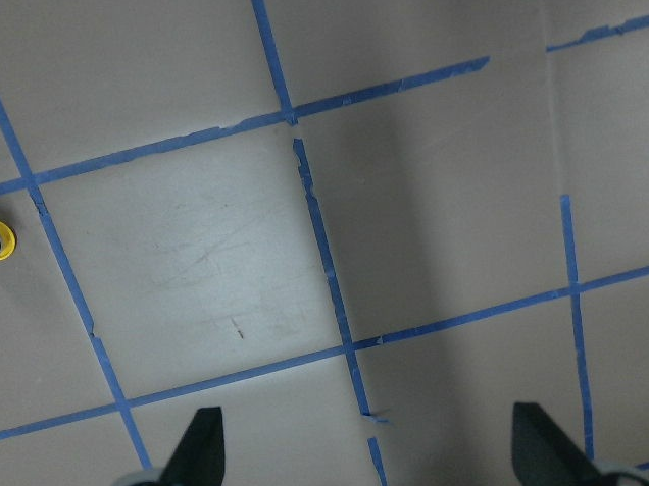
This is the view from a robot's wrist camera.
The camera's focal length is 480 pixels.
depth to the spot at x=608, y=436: 532 mm
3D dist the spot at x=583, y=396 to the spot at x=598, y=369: 36 mm
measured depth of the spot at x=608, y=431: 530 mm
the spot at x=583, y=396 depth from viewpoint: 516 mm
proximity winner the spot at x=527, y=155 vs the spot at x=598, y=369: the spot at x=527, y=155
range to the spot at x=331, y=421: 510 mm
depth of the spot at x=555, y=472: 109 mm
